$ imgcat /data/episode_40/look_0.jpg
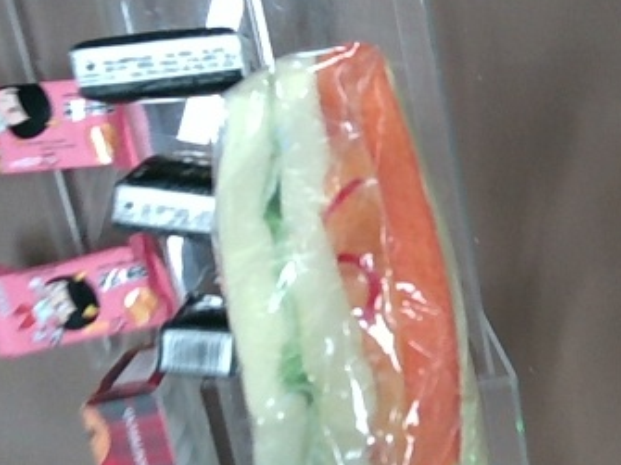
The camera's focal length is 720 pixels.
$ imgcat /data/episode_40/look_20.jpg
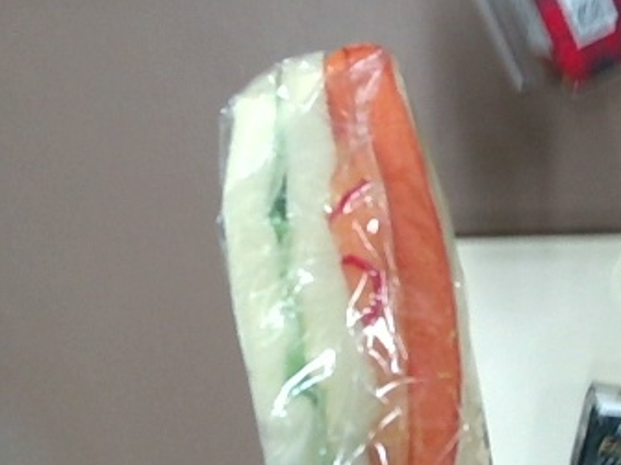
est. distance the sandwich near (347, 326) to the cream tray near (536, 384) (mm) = 393
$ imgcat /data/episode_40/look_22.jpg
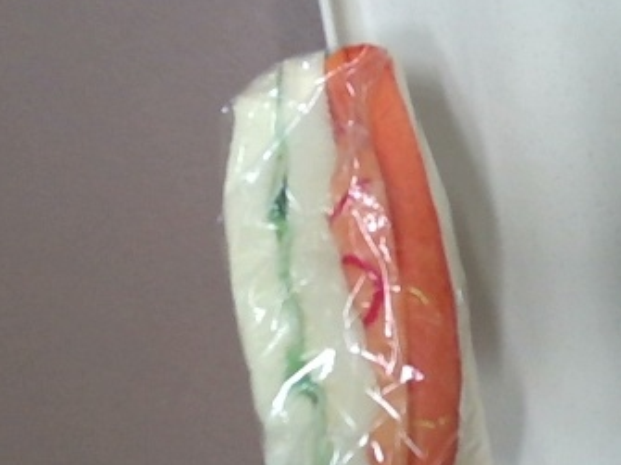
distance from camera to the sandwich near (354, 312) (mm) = 143
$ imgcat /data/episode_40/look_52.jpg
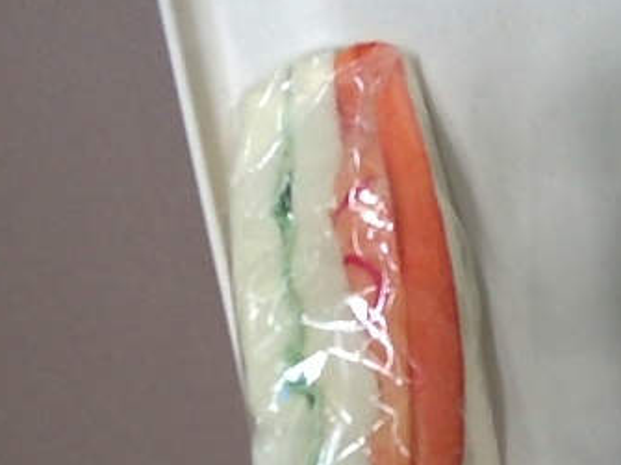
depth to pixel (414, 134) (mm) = 162
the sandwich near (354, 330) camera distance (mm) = 139
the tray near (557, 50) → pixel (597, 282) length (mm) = 63
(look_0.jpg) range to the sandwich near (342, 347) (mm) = 138
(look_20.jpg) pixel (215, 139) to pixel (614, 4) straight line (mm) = 267
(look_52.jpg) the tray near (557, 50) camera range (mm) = 176
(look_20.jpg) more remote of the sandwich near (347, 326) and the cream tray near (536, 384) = cream tray
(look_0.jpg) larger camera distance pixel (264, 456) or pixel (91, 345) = pixel (91, 345)
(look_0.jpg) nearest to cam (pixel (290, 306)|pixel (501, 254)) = pixel (290, 306)
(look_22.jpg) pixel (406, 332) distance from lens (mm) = 139
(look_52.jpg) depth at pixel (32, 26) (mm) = 211
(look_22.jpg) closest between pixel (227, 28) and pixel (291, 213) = pixel (291, 213)
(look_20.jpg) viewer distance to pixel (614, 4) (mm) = 309
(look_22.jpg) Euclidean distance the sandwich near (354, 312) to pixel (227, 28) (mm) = 125
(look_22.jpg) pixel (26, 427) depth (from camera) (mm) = 289
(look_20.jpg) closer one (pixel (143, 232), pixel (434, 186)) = pixel (434, 186)
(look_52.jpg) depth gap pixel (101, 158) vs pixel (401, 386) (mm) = 82
